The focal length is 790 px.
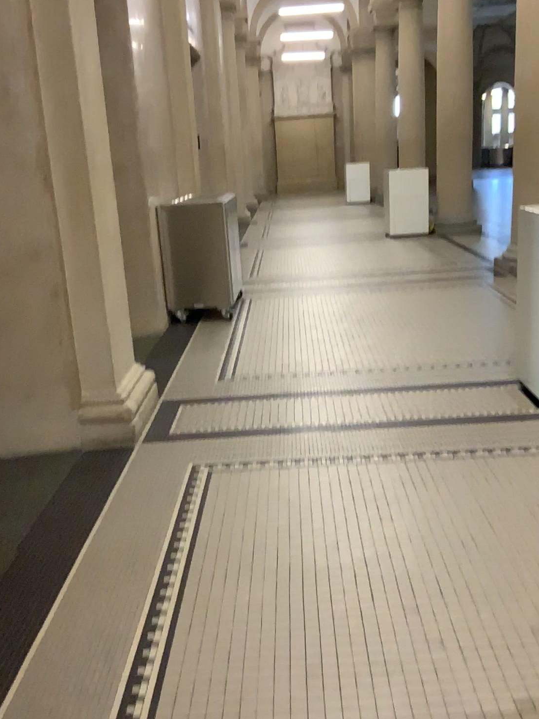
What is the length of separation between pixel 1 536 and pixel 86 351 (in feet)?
3.75

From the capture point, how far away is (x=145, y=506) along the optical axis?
3247 mm

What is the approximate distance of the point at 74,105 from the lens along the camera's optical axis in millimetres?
3662

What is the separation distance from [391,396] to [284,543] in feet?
5.80

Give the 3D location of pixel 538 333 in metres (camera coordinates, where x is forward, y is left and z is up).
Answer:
(4.06, -1.40, 0.14)

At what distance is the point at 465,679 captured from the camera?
2.07 m

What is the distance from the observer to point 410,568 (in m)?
2.62

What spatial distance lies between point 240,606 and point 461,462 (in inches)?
56.1

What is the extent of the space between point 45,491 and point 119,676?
4.70 ft

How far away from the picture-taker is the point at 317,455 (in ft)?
12.1

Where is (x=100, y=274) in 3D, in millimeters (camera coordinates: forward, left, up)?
(3908, 832, 418)

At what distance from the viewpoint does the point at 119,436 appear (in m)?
4.05

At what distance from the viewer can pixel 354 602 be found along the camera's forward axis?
2.45 metres

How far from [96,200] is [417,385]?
2.07m

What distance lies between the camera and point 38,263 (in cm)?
375

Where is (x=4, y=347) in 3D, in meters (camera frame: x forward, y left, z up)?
(3.76, 1.25, 0.05)

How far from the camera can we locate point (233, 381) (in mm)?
4874

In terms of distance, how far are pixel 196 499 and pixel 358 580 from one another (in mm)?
930
